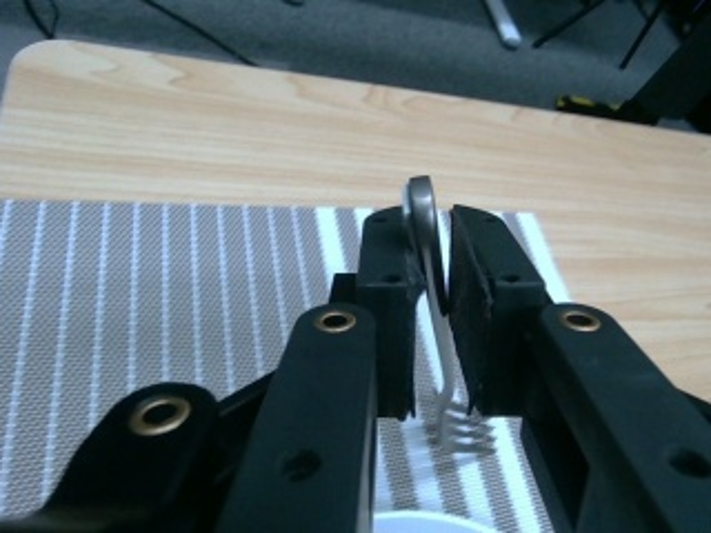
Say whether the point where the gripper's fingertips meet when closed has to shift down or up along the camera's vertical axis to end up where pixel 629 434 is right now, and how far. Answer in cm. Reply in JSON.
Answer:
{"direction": "down", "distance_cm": 2.3}

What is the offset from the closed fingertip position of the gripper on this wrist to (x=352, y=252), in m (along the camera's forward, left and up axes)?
(0.158, 0.016, 0.003)

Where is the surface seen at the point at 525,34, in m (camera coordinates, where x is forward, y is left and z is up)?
(1.785, -0.651, 0.889)

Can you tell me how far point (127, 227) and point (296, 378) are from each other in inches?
8.08

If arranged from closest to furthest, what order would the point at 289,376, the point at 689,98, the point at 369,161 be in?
the point at 289,376
the point at 369,161
the point at 689,98

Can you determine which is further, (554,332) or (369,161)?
(369,161)

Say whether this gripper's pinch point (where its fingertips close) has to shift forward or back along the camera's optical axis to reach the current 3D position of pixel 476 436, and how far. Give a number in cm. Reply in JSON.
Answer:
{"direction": "forward", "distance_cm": 12.1}

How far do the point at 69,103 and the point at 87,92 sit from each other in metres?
0.01

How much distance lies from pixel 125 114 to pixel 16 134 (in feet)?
0.17

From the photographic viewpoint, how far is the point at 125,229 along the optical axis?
240 millimetres

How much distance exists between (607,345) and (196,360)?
185 millimetres

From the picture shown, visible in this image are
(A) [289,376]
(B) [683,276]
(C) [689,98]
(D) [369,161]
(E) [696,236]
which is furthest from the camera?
(C) [689,98]

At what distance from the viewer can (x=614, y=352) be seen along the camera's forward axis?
64mm

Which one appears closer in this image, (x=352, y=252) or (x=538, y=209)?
(x=352, y=252)

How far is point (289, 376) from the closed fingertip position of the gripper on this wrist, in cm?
5.2

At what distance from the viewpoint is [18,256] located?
22.2 cm

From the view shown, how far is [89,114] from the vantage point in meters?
0.27

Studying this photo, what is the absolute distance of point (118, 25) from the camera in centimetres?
128.0

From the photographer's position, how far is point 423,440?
0.22 meters

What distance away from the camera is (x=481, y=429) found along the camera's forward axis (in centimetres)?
22.9

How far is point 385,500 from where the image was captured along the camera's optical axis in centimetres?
20.4

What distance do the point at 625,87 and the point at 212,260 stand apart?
6.682ft

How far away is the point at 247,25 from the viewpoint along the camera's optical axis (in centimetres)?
138.8

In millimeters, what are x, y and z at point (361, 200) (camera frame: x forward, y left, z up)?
(286, -4, 39)

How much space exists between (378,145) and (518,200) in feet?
0.34

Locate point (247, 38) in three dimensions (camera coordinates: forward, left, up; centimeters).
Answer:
(135.9, 29.3, 62.9)
